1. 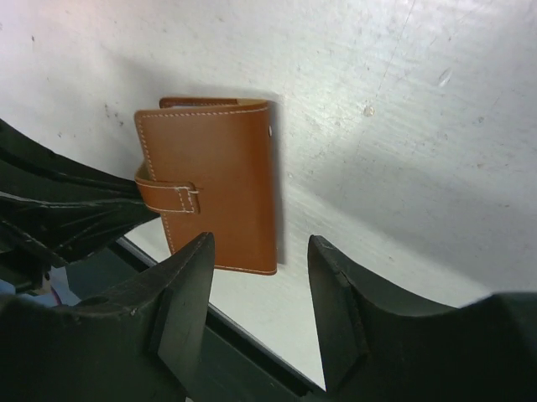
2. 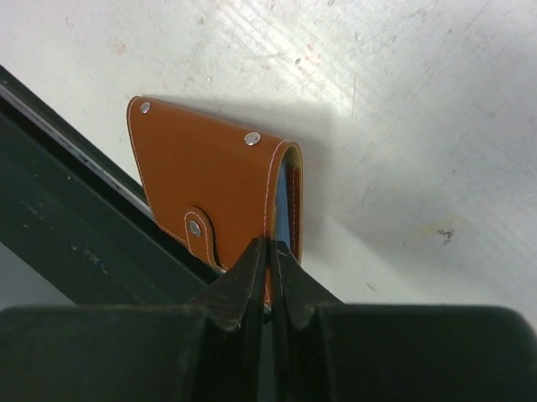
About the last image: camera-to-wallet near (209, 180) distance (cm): 15.8
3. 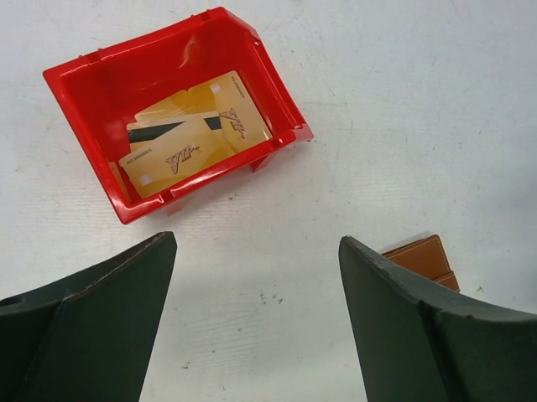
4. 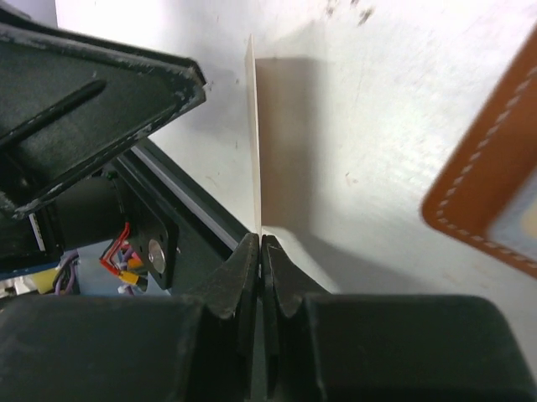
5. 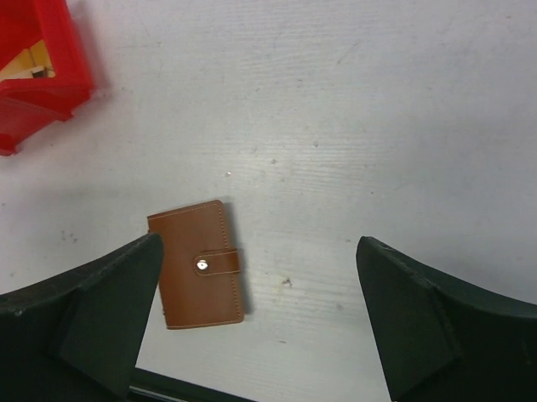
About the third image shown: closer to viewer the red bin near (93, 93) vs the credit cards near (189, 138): red bin
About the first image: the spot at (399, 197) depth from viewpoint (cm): 15.5
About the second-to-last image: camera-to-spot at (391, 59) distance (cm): 10.9
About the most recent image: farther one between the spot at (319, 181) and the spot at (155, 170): spot at (155, 170)
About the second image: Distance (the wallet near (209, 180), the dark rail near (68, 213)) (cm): 16.3
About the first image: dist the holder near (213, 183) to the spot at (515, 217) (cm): 14.0
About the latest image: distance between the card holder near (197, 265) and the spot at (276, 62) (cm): 18.3
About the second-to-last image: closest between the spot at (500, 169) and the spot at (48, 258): spot at (500, 169)
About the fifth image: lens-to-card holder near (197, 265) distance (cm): 28.0
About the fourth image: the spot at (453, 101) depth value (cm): 9.8
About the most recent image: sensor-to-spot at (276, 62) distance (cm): 28.2
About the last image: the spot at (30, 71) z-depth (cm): 35.9
